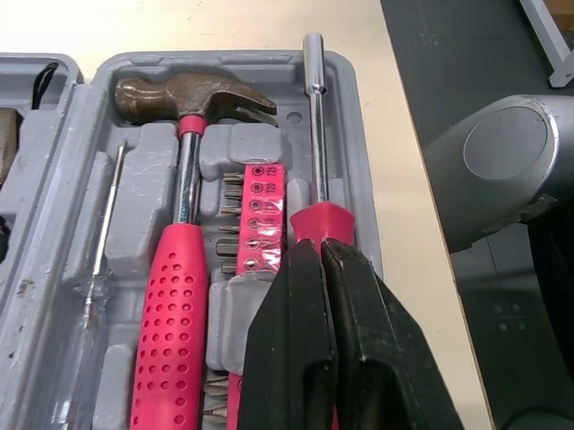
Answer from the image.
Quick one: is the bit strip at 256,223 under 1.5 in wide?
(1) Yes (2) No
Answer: (1) Yes
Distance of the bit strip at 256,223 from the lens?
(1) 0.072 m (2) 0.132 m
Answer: (2) 0.132 m
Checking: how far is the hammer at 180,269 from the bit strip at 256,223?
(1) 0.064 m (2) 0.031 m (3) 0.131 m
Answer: (2) 0.031 m
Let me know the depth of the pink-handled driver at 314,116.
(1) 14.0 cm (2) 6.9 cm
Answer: (1) 14.0 cm
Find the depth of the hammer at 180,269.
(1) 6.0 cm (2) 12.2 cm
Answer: (2) 12.2 cm
